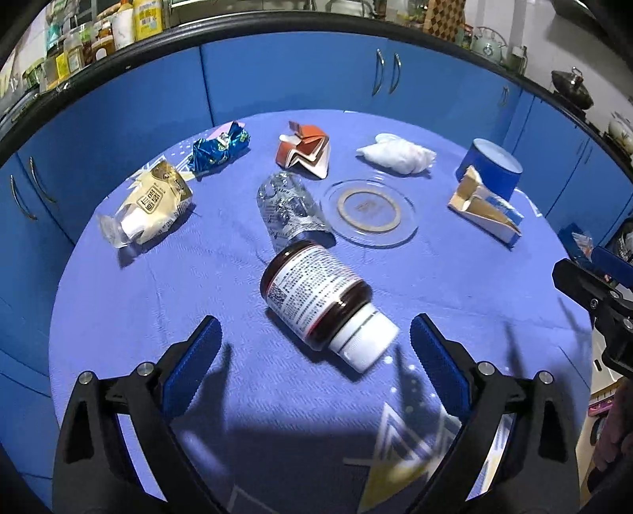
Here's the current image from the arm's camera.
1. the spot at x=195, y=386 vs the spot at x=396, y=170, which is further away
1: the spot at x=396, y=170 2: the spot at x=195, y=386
1: the spot at x=396, y=170
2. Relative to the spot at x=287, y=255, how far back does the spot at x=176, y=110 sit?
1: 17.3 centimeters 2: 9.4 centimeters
1: 17.3 centimeters
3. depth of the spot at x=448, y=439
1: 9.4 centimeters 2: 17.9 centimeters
1: 9.4 centimeters
